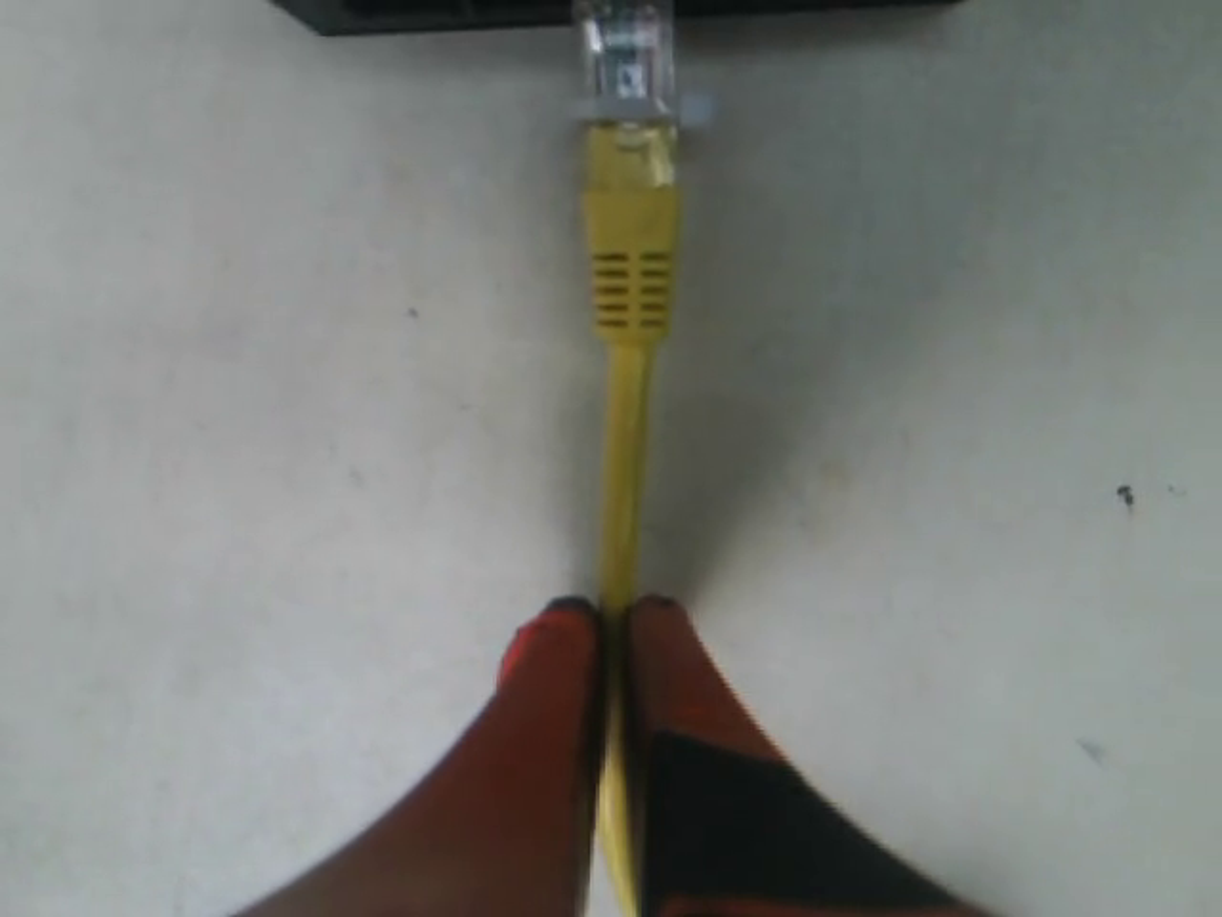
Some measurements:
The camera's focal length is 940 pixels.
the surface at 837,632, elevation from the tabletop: 0.0 cm
